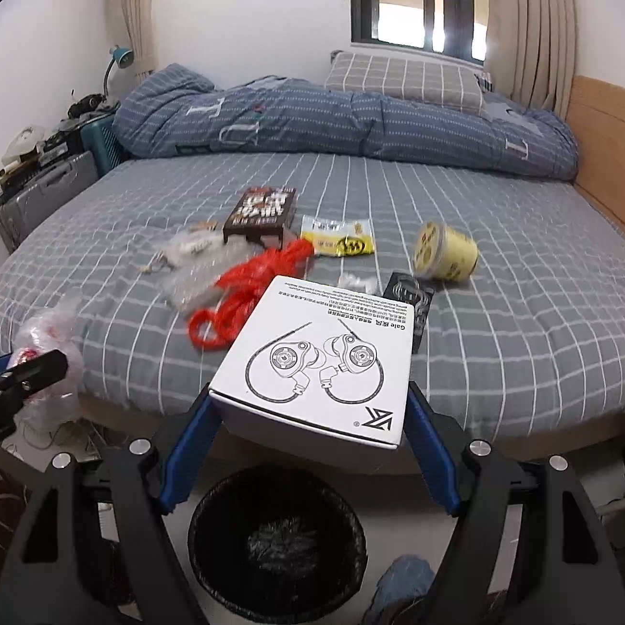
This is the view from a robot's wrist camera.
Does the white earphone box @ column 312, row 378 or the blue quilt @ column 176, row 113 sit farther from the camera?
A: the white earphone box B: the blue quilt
B
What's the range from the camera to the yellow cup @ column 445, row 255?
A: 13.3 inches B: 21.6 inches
A
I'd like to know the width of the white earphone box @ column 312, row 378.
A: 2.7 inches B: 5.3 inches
A
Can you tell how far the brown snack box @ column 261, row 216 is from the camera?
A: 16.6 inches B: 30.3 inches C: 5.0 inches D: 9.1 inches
A
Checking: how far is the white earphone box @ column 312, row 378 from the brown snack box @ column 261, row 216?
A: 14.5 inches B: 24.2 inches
A
